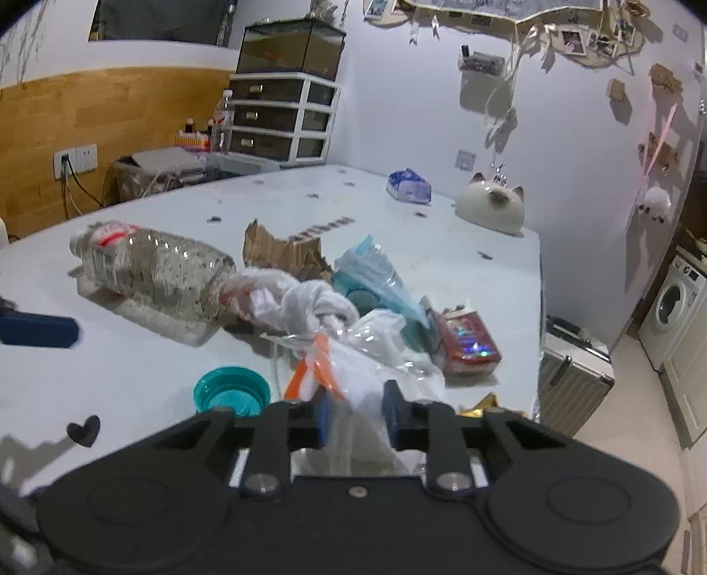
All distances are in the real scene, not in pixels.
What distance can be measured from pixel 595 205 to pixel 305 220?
0.792 meters

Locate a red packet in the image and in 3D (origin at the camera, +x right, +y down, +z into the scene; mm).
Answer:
(464, 340), at (90, 29, 276)

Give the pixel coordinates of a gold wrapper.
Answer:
(479, 405)

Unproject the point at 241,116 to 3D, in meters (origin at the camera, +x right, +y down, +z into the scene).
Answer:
(-0.391, -0.623, 0.894)

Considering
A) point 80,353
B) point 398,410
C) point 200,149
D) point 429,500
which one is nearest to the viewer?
point 429,500

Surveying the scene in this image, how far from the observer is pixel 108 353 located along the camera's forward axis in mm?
207

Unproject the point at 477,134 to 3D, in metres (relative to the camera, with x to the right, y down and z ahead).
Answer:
(0.338, -0.502, 0.821)

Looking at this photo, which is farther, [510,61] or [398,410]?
[510,61]

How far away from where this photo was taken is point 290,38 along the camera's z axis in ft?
2.430

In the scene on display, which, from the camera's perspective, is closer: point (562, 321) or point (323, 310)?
point (323, 310)

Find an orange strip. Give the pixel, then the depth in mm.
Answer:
(322, 361), 142 mm

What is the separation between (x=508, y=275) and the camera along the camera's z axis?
0.502 m

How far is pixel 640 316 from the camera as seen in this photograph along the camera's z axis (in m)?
2.250

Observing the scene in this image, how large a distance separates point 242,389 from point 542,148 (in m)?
0.941

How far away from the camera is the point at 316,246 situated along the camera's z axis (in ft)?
1.181

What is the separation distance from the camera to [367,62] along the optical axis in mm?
865

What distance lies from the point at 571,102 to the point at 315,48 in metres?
0.763

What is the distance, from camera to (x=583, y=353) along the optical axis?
74.8cm

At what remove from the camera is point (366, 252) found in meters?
0.296

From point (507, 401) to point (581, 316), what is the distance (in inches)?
32.41

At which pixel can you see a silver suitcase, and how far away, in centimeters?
(574, 367), 70.9 centimeters
